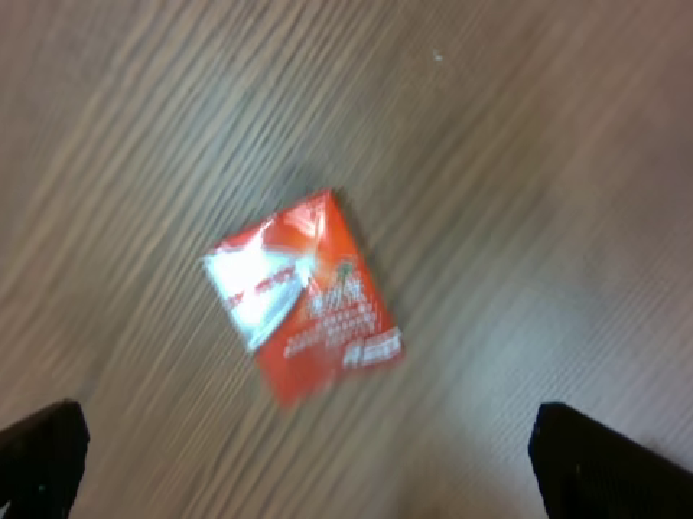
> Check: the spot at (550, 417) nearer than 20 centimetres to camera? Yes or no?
yes
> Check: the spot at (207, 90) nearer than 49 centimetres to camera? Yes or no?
yes
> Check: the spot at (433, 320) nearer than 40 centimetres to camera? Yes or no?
yes
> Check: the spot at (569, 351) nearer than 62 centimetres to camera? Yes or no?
yes
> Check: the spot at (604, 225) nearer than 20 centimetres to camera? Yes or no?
no
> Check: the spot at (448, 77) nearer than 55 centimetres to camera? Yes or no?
yes
